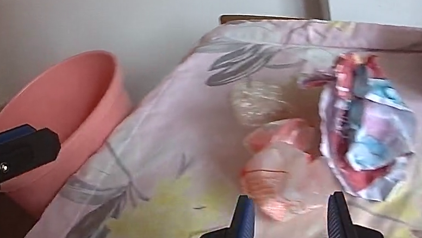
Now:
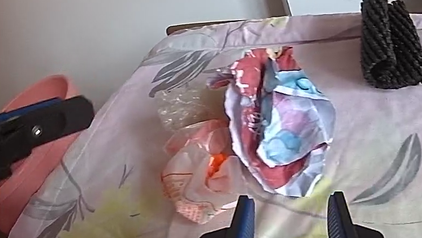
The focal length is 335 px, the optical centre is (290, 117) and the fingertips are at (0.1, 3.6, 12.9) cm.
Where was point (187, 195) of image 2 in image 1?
[284, 193]
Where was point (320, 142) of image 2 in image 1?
[405, 151]
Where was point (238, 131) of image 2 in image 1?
[328, 133]
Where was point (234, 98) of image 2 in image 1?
[328, 100]
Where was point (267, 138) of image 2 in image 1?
[355, 142]
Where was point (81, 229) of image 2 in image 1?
[132, 217]
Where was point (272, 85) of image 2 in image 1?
[362, 91]
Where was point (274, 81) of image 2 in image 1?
[365, 88]
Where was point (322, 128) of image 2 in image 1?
[406, 138]
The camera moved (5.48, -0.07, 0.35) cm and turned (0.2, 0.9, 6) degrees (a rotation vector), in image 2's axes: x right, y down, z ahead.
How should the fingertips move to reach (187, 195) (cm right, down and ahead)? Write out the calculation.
Match in image 1: (284, 193)
Lens distortion: small
With the camera's turn undone = (284, 193) rotated by (-0.2, -0.9, -6) degrees = (287, 195)
Shift in x = 287 − 187 = 100 px
Pixels from centre = 287 − 290 = -3 px
Depth = (focal length × move right − pixels from centre × move ahead) / shift = (335 × 5.48 − (-3) × 0.35) / 100 = (1835.8 − (-1.05)) / 100 = 1836.85 / 100 = 18.4 cm
Right of the camera ≈ -6.0 cm
Down from the camera ≈ 4.5 cm
Offset = (right, down, depth) − fingertips = (-6.0, 4.5, 18.4) − (0.1, 3.6, 12.9) = (-6.1, 0.9, 5.5) cm
If I closed now, would that point be between the fingertips? no
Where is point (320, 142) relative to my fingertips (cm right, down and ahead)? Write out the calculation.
Match in image 1: (405, 151)
Lens distortion: too large to triangulate
Depth by eye ≈ 20.3 cm
Right of the camera = (x − centre x) × depth / focal length = (320 − 290) × 20.3 / 335 = 1.8 cm
Down from the camera = (y − centre y) × depth / focal length = (142 − 117) × 20.3 / 335 = 1.5 cm
Offset = (right, down, depth) − fingertips = (1.8, 1.5, 20.3) − (0.1, 3.6, 12.9) = (1.7, -2.1, 7.4) cm
If I closed now, would that point be between the fingertips? no
